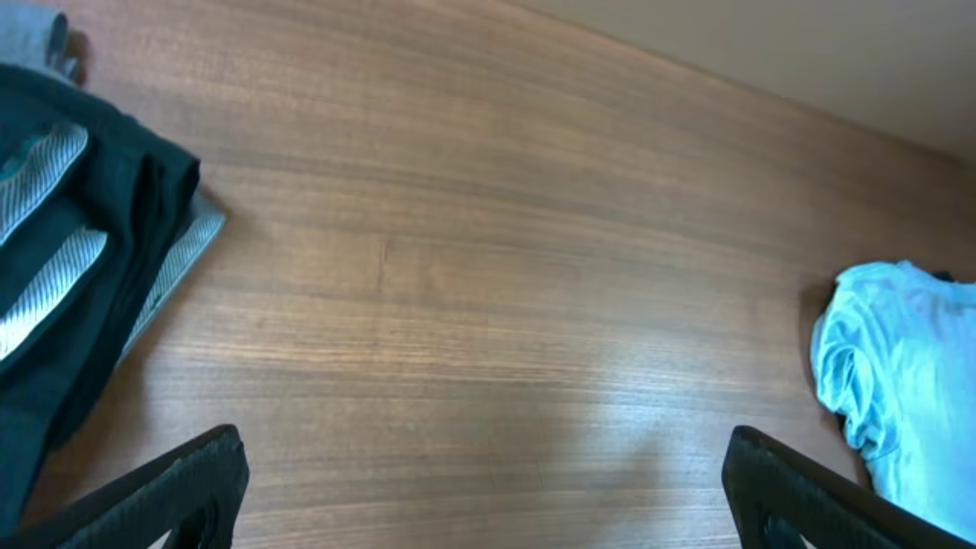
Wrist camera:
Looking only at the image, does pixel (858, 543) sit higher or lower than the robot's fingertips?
Lower.

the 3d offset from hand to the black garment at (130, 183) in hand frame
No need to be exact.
Left: 175mm, then up: 7mm, then forward: 164mm.

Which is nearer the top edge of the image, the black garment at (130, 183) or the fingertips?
The black garment at (130, 183).

